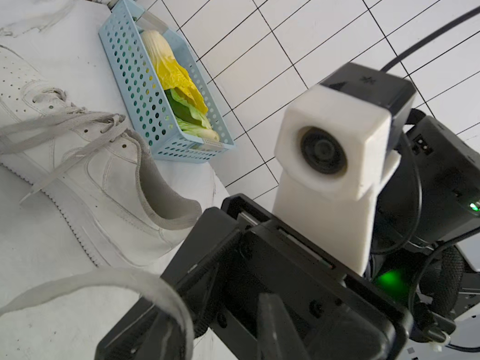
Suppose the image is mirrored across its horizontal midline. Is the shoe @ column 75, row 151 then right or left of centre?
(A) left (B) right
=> (A)
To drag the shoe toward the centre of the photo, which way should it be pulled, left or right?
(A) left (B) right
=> (B)
